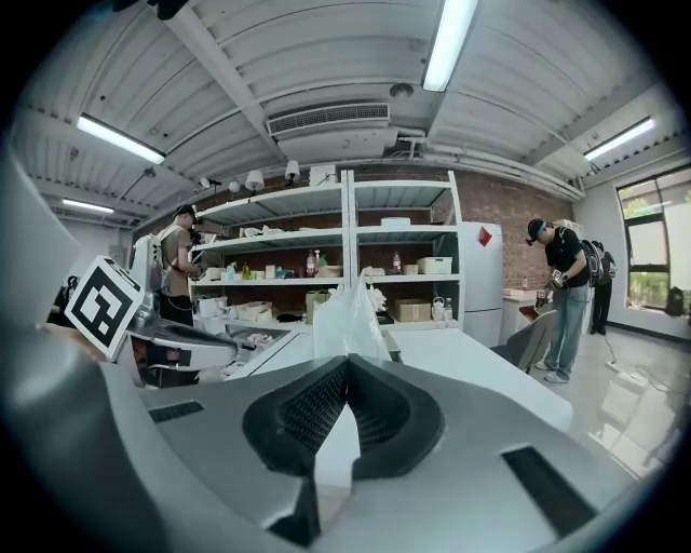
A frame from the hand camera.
Is the surface at (328, 143) at less than 3 metres from the camera? -> yes
Can you tell how far the surface at (206, 199) is from the camera (m)? -> 2.20
Compute the depth of the surface at (450, 291) in camera coordinates. Give it in m. -> 1.44
How far off is the surface at (242, 231) from whoever took this picture (m)? -> 1.80
Tell me the distance between the camera and the surface at (489, 282). Give it in m. -> 1.26
Compared with the surface at (222, 229), is the surface at (238, 246) farther from the camera? -> no
